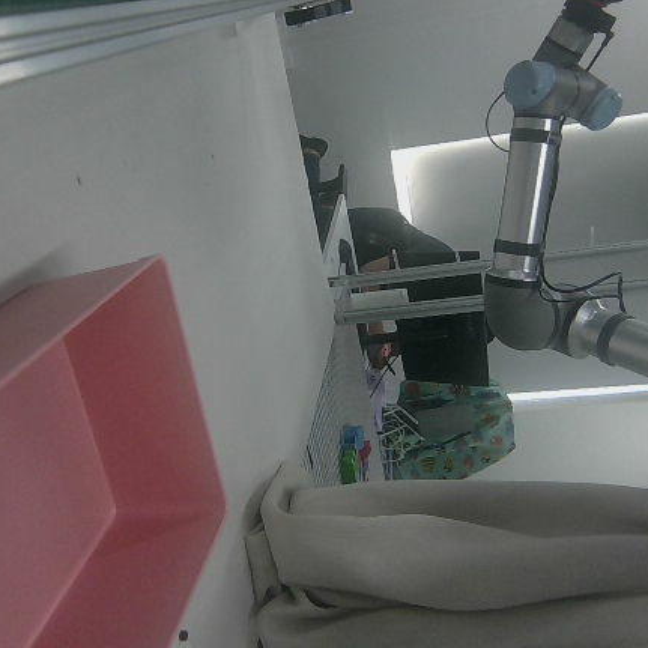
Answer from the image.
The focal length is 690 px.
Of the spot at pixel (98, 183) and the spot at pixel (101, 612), the spot at pixel (101, 612) is higher.
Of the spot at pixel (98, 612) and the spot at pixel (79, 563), the spot at pixel (79, 563) is lower.
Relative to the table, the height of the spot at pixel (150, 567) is 6.0 centimetres.
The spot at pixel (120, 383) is 4.0 centimetres above the table.
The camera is 31.8 centimetres above the table.
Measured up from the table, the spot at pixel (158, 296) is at 9.1 centimetres.
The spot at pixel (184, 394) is 9.2 centimetres above the table.
